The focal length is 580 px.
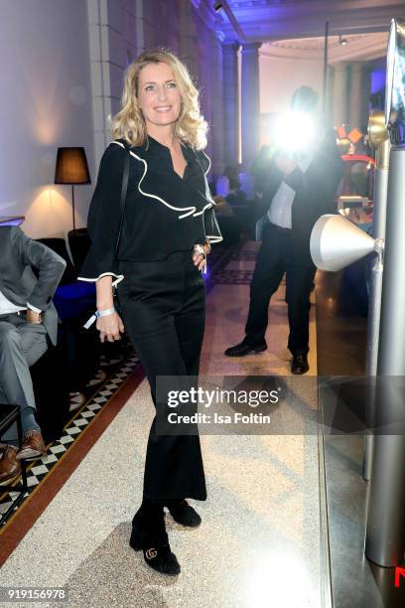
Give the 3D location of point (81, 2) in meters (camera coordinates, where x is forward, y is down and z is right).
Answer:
(6.06, -3.15, -1.26)

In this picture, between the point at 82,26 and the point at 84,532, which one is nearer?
the point at 84,532

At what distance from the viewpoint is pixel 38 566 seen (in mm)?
2076

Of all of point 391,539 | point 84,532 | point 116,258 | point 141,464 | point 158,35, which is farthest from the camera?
point 158,35

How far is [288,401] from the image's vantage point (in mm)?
3508

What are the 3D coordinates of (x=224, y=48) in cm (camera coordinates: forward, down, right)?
(1582, -698, 61)

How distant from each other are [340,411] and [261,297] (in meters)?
1.22

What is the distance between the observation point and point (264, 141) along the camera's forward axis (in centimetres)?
2127

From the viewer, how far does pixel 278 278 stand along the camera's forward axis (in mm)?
4152

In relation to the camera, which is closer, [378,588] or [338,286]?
[378,588]

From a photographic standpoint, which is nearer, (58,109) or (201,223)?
(201,223)

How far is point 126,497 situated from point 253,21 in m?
14.6

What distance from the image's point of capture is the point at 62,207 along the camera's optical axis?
5816mm

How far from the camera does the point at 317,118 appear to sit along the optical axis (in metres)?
3.77

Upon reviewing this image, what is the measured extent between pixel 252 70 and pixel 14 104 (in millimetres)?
13051

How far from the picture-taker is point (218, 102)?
1517 centimetres

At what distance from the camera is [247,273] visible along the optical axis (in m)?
7.82

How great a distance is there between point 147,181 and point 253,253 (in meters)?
7.86

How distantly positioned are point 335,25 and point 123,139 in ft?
48.6

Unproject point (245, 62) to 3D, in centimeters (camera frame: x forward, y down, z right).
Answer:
(1639, -684, 122)

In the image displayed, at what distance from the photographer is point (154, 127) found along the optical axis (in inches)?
78.0

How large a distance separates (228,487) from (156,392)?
0.83 m

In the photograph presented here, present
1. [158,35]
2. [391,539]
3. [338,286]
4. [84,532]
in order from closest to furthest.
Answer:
1. [391,539]
2. [84,532]
3. [338,286]
4. [158,35]
